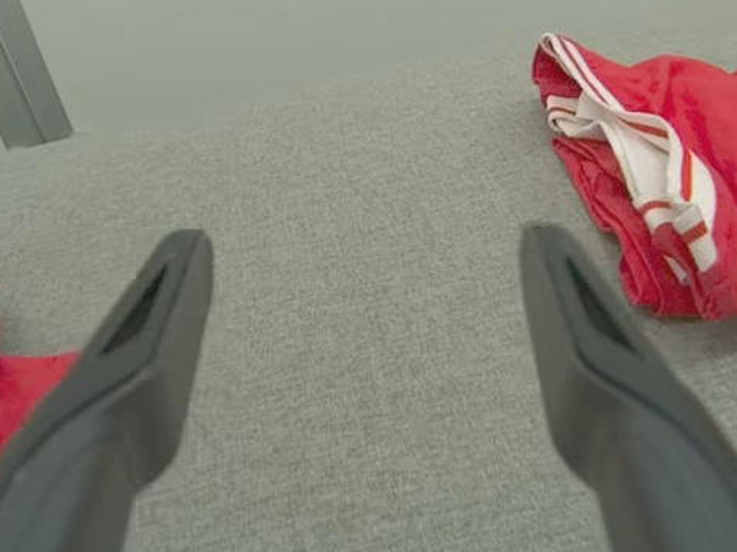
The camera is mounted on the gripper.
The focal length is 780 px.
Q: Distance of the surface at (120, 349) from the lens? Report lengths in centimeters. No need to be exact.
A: The camera is 9 centimeters from the surface at (120, 349).
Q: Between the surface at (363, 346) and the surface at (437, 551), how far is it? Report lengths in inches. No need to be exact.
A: About 3 inches.
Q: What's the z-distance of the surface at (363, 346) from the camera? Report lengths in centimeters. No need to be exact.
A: I'd estimate 27 centimeters.
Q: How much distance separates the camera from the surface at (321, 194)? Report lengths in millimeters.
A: I'd estimate 348 millimeters.
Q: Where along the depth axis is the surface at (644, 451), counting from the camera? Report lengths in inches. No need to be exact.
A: Depth: 3 inches.
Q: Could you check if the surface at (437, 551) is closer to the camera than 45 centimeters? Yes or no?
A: Yes
